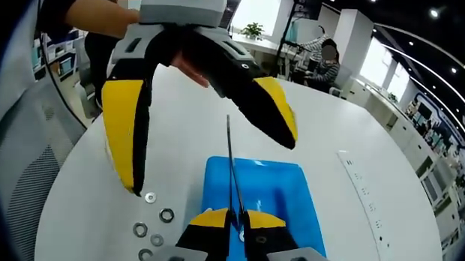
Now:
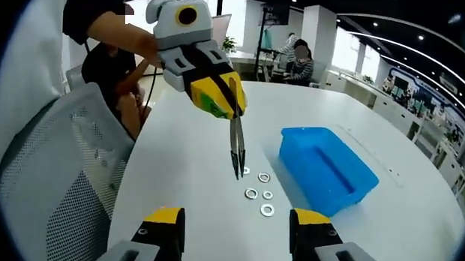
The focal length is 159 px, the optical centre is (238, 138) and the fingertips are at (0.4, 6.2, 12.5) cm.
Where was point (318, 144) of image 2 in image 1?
[281, 185]
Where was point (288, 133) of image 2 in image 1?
[219, 164]
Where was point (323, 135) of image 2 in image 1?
[291, 174]
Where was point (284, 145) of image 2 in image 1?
[209, 180]
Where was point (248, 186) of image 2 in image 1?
[142, 218]
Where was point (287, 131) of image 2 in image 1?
[219, 161]
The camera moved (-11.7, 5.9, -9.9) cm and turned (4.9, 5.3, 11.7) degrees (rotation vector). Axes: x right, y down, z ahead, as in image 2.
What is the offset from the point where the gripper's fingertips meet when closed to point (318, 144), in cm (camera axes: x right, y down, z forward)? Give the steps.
In image 1: (281, 185)
Lens distortion: small
Corrected for the turn = (281, 185) rotated by (-4.9, -5.3, -11.7) degrees = (277, 190)
Shift in y = 190 - 144 = 46 px
Pixels from centre = 190 - 138 = 52 px
Depth = (focal length · move down - pixels from centre · move ahead) / shift = (159 · 5.9 - 52 · (-9.9)) / 46 = (938.1 - (-514.8)) / 46 = 1452.9 / 46 = 31.6 cm
Right of the camera ≈ 17.6 cm
Down from the camera ≈ 1.2 cm
From the fingertips = (right, down, depth) - fingertips = (17.6, 1.2, 31.6) - (0.4, 6.2, 12.5) = (17.2, -5.0, 19.1) cm
Between the fingers? no
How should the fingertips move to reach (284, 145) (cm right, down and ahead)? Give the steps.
In image 1: (209, 180)
Lens distortion: small
Corrected for the turn = (209, 180) rotated by (-4.9, -5.3, -11.7) degrees = (204, 203)
Shift in x = 204 - 284 = -80 px
Pixels from centre = 204 - 238 = -34 px
Depth = (focal length · move right - pixels from centre · move ahead) / shift = (159 · (-11.7) - (-34) · (-9.9)) / (-80) = (-1860.3 - 336.6) / (-80) = -2196.9 / (-80) = 27.5 cm
Right of the camera ≈ 8.3 cm
Down from the camera ≈ 1.1 cm
From the fingertips = (right, down, depth) - fingertips = (8.3, 1.1, 27.5) - (0.4, 6.2, 12.5) = (7.9, -5.1, 15.0) cm
Between the fingers? no
